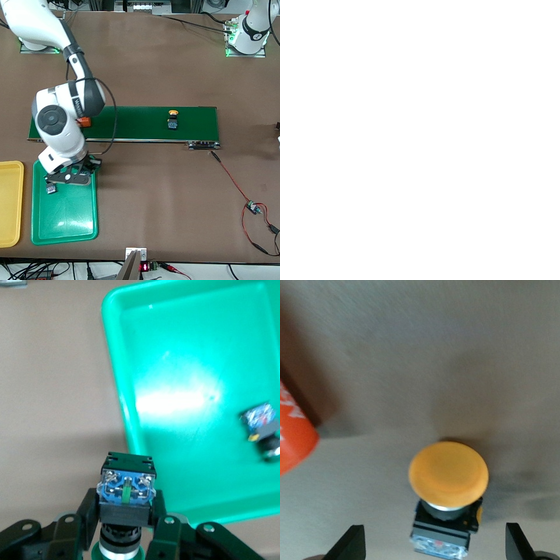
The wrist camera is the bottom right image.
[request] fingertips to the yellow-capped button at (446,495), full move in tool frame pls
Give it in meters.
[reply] 0.008 metres to the right, 0.041 metres up, 0.049 metres back
